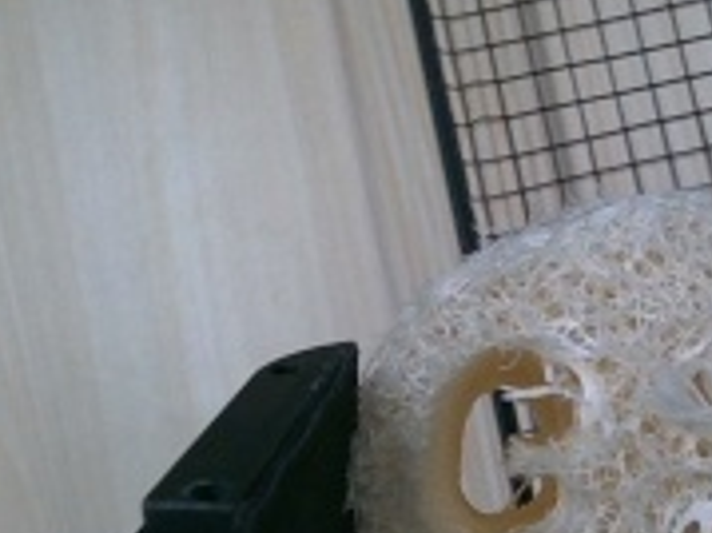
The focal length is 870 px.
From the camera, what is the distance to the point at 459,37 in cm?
30.3

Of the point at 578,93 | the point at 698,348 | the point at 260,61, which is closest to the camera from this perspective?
the point at 698,348

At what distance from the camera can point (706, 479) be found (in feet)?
0.253

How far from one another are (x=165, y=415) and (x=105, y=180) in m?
0.083

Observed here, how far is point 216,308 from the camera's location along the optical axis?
30.3 centimetres

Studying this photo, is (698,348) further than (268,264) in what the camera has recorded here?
No

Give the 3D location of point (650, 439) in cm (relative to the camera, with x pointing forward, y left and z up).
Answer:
(7.8, -2.8, -1.7)

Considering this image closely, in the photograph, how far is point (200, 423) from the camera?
0.297m

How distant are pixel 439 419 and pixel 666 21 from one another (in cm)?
24.5

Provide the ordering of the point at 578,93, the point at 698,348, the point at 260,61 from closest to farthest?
the point at 698,348 < the point at 578,93 < the point at 260,61

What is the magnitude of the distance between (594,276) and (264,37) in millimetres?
254

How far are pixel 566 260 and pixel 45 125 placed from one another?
10.96 inches

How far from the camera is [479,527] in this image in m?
0.086

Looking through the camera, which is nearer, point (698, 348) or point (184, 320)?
point (698, 348)

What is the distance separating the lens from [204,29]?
323mm

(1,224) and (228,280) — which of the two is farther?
(1,224)

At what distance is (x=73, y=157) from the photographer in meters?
0.324

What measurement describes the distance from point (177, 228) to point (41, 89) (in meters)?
0.070

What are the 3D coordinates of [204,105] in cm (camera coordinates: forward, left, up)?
(31.8, 4.9, 5.4)

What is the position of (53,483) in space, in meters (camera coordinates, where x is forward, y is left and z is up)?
(0.303, 0.097, -0.072)

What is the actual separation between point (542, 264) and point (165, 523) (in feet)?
0.137

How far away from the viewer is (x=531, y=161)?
29.0cm

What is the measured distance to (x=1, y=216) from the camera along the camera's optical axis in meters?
0.325
